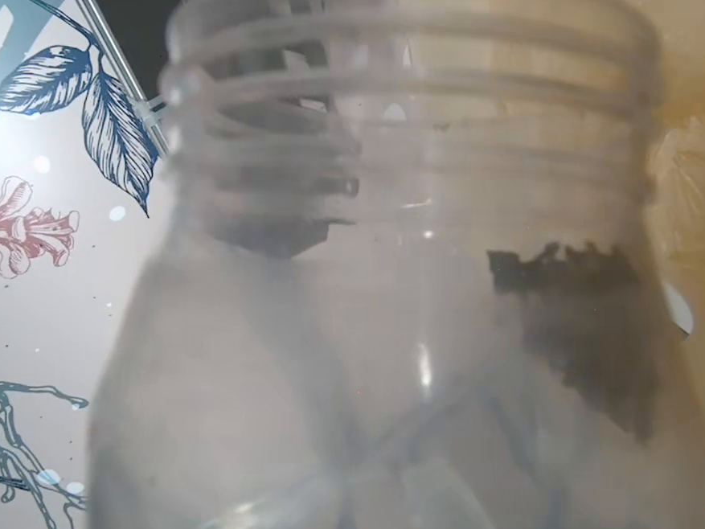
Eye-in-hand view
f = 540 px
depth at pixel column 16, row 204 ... 0.422 meters.
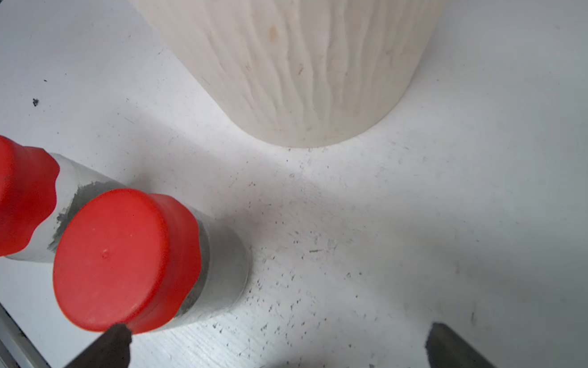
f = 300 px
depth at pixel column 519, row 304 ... 0.233 meters.
